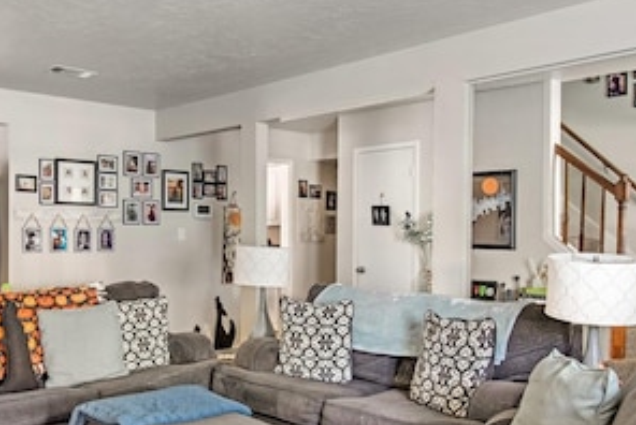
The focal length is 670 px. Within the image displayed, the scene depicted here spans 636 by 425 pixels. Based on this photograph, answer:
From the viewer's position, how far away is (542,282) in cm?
490

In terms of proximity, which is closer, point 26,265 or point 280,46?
point 280,46

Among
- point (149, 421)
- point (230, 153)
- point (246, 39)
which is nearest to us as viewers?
point (149, 421)

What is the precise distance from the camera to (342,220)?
21.2 ft

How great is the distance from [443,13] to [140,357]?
2.65 metres

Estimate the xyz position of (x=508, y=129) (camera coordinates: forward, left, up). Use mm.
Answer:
(5605, -1450, 648)

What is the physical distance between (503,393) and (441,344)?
444 mm

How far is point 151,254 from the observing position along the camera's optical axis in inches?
254

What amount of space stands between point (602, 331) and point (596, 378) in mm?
926

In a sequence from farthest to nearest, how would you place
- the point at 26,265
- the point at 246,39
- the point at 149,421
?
the point at 26,265 > the point at 246,39 > the point at 149,421

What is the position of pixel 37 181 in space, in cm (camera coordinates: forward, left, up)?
(557, 248, 28)

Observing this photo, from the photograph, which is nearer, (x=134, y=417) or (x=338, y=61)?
(x=134, y=417)

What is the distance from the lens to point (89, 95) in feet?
18.7

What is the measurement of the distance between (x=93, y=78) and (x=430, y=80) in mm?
2536

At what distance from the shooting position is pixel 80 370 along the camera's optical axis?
3.63 meters

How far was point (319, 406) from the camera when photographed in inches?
133

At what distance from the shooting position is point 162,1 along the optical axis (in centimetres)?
337

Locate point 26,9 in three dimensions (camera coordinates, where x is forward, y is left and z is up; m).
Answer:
(3.37, 1.56, 1.09)

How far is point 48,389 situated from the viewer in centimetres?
344

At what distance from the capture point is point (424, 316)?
378 cm

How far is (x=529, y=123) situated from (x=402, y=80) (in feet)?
4.76

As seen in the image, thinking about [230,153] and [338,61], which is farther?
[230,153]

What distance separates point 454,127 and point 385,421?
1.90 meters
